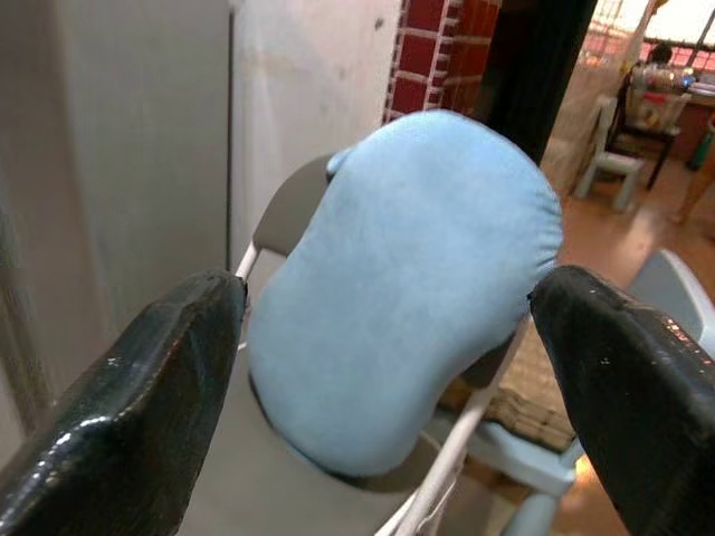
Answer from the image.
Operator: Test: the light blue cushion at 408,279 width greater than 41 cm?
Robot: Nope
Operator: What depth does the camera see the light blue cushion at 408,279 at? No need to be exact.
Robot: Its depth is about 49 cm.
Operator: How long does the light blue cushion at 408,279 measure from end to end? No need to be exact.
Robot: I make the light blue cushion at 408,279 about 44 cm.
